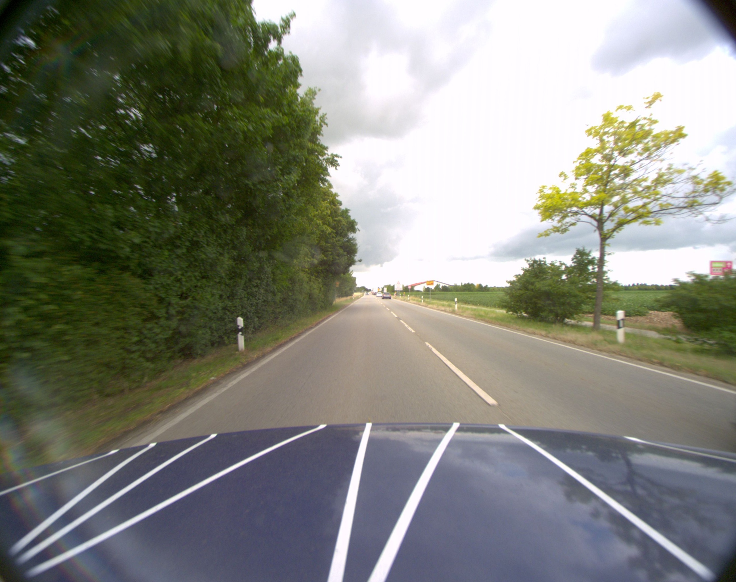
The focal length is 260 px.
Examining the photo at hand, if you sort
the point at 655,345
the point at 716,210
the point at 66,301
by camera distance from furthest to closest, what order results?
the point at 655,345 → the point at 716,210 → the point at 66,301

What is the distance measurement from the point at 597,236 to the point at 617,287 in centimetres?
193

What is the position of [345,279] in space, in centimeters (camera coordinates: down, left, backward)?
(-216, 375, -3970)

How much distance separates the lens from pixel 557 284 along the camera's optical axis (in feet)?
36.8

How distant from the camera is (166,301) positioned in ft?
16.6

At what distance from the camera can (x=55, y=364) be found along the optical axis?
3415mm

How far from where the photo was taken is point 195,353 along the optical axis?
590cm

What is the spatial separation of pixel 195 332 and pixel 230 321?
190 cm

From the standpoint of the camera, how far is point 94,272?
13.6 feet

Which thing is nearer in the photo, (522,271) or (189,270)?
(189,270)

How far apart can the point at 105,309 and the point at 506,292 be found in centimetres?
1434

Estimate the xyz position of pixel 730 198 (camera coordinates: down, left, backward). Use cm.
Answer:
(-239, -904, -647)

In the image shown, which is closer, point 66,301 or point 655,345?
point 66,301

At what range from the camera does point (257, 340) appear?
30.5 ft

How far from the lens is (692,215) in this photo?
7.10 metres

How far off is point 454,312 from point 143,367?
54.8ft

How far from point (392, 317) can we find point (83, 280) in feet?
45.9

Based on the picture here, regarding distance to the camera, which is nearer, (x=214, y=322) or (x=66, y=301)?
(x=66, y=301)

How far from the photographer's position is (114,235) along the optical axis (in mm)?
3999

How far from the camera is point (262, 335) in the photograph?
9904mm

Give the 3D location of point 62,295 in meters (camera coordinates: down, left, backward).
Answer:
(0.02, 4.05, -3.41)

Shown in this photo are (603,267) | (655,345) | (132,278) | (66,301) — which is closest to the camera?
(66,301)

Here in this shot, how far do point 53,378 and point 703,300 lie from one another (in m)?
11.9
